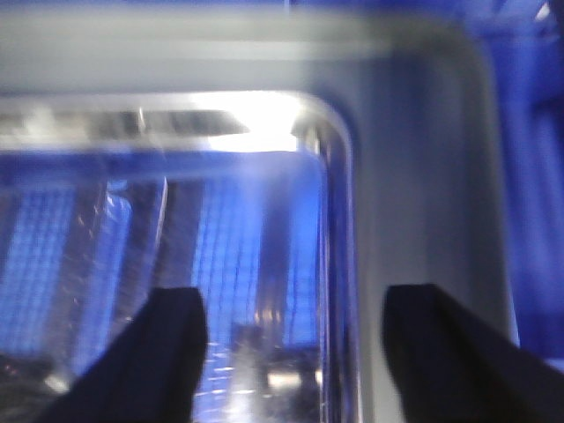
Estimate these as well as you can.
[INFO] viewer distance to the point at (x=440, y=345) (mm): 87
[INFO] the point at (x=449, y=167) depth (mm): 220
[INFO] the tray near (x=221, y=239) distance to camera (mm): 257
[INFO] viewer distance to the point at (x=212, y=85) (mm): 233
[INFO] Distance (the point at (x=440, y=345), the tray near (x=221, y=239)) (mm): 183
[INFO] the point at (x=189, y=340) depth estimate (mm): 97
